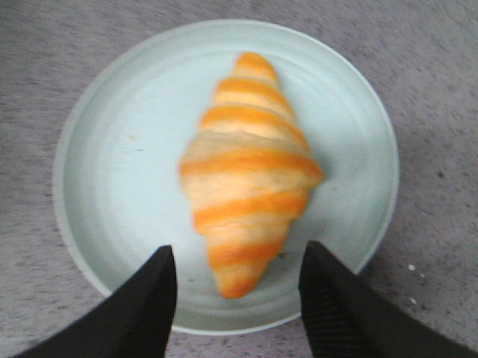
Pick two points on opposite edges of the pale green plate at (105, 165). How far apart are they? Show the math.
Physical size: about 20.3 cm
Edges: (78, 100), (376, 250)
Apparent size = sqrt((376 - 78)^2 + (250 - 100)^2) = 334 px
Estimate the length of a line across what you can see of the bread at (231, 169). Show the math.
Physical size: about 7.6 cm
Edges: (189, 144), (303, 212)
Apparent size = sqrt((303 - 189)^2 + (212 - 144)^2) = 133 px
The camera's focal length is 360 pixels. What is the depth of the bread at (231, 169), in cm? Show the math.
Distance = focal length * physical size / apparent size = 360 * 7.6 / 133 = 20.6 cm
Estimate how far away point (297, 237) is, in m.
0.225
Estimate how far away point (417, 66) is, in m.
0.277
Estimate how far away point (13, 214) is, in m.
0.238
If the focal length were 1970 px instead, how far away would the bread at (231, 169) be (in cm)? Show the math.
Distance = focal length * physical size / apparent size = 1970 * 7.6 / 133 = 112.6 cm
